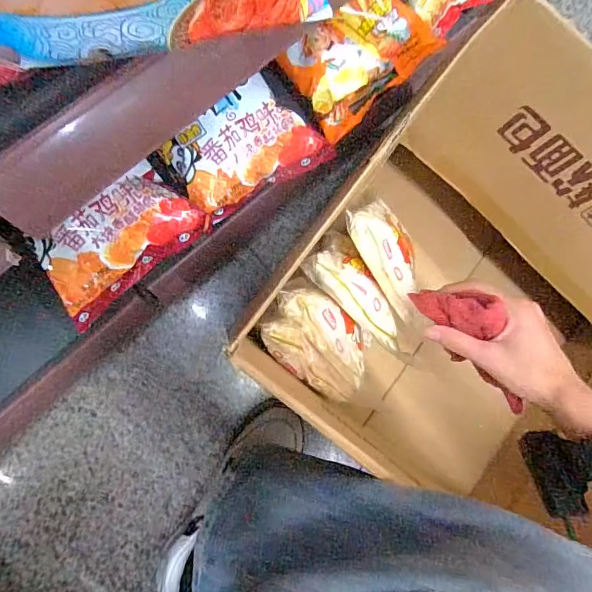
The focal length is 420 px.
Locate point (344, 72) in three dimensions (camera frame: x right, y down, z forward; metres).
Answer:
(0.052, -0.240, 0.445)

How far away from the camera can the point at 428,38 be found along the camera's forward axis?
455 millimetres

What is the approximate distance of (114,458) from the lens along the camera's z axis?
60.3 centimetres

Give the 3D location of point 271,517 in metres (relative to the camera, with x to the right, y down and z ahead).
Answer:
(-0.023, 0.211, 0.411)

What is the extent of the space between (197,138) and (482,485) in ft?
2.18

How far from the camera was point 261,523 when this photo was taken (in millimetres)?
420

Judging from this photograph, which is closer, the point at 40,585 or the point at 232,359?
the point at 232,359

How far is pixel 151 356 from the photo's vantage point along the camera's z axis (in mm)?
611

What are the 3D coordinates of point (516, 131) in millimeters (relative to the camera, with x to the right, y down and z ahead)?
(248, -186, 465)

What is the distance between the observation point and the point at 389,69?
1.493ft

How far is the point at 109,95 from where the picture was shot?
8.37 inches

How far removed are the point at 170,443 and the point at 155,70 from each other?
0.53 m

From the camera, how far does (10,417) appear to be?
0.47 metres

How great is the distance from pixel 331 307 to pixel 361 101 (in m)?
0.23

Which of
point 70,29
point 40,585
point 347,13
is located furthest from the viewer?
point 40,585

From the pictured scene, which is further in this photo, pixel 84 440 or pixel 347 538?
pixel 84 440

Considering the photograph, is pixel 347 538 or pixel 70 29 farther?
pixel 347 538

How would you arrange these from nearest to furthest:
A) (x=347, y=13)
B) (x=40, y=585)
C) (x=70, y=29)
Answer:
(x=70, y=29)
(x=347, y=13)
(x=40, y=585)

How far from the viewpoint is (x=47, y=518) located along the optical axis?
0.59 metres

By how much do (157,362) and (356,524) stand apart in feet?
1.25

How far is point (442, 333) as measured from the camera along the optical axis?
1.349ft

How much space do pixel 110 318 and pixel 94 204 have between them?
13.4 cm

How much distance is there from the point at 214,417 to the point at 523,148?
21.14 inches
